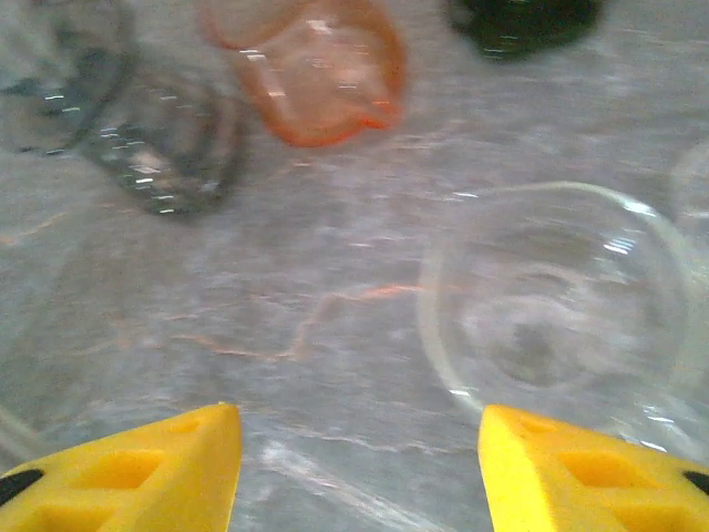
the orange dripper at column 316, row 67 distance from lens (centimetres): 29.6
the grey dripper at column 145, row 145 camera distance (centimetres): 23.1
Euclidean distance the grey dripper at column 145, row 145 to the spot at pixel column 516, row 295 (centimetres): 21.1
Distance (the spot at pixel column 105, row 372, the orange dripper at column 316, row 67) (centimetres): 26.2
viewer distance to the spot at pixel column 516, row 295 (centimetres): 22.3
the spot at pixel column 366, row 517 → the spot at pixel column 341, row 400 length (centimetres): 6.0
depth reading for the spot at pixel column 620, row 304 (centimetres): 20.5
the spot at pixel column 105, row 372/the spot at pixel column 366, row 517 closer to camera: spot at pixel column 366, row 517
